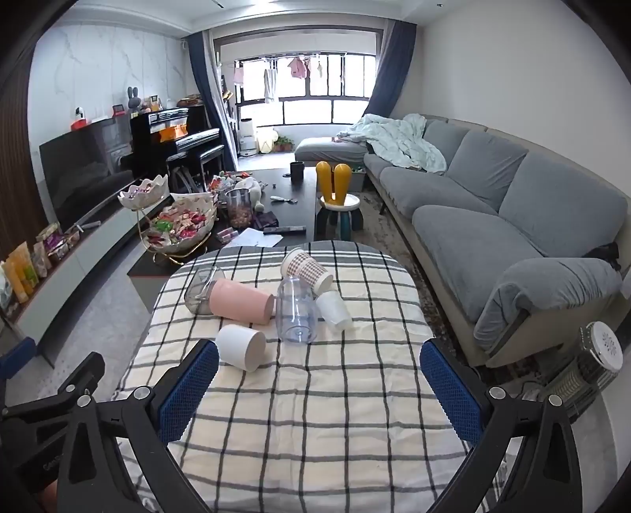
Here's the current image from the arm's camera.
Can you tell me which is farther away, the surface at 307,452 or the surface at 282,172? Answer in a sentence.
Of the surface at 307,452 and the surface at 282,172, the one sitting further away is the surface at 282,172.

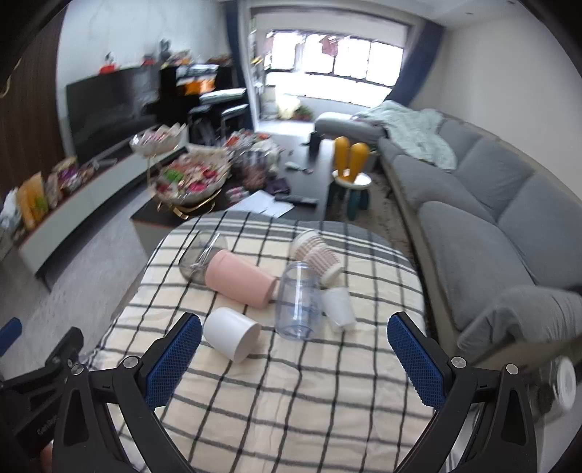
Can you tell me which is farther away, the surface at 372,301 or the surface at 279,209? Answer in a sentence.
Of the surface at 372,301 and the surface at 279,209, the one sitting further away is the surface at 279,209.

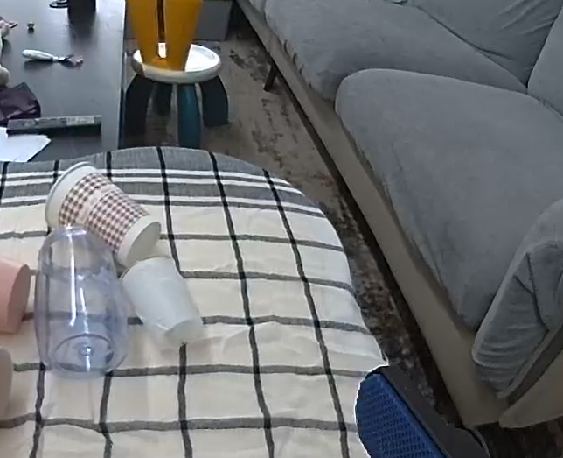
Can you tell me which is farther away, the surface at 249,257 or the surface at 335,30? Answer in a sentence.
Of the surface at 249,257 and the surface at 335,30, the one sitting further away is the surface at 335,30.

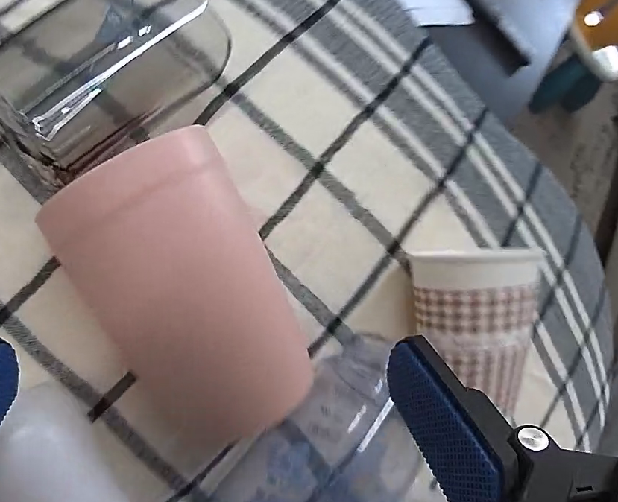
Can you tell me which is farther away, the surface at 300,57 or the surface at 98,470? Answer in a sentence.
Of the surface at 300,57 and the surface at 98,470, the one sitting further away is the surface at 300,57.

